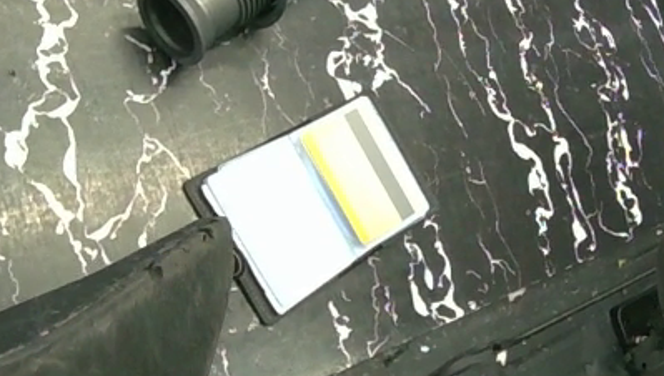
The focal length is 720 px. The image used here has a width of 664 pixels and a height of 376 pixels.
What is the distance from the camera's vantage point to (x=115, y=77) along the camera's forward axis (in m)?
0.462

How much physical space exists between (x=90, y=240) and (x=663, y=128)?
1.775 feet

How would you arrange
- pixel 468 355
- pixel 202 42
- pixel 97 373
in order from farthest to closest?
1. pixel 468 355
2. pixel 202 42
3. pixel 97 373

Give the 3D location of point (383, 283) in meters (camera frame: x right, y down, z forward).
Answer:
(0.038, 0.067, 0.511)

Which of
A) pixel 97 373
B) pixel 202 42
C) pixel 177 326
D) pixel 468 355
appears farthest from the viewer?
pixel 468 355

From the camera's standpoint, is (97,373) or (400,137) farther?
(400,137)

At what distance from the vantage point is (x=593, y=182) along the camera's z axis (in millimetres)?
626

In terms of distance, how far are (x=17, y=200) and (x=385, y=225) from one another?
0.733 feet

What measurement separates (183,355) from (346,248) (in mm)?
366

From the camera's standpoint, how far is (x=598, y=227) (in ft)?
2.021

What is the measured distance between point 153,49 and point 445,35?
235mm

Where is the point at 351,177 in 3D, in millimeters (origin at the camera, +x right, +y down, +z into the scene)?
(16, -8, 503)

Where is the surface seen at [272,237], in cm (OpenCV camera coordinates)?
(-3.5, 3.1, 47.2)

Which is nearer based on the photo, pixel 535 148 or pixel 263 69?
pixel 263 69

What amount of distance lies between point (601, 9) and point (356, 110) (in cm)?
33.1

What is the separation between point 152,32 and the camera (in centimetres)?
47.0

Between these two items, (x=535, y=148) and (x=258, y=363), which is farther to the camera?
(x=535, y=148)

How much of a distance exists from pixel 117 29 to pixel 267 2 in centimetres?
9.3

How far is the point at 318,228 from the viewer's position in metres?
0.487

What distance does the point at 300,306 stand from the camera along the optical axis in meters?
0.481

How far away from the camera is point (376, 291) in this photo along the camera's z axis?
50.7 cm

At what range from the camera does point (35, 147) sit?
1.426ft

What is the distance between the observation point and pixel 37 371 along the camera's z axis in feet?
0.289
